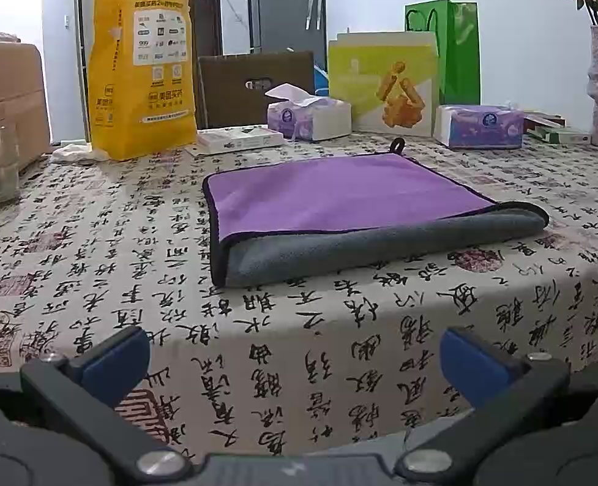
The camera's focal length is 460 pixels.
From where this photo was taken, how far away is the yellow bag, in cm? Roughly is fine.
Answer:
68
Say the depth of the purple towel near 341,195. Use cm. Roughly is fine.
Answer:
48
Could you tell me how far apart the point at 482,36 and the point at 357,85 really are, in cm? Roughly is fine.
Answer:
76
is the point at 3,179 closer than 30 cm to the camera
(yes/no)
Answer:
No
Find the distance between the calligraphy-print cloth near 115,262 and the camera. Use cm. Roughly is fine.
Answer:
36
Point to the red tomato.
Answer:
No red tomato in view
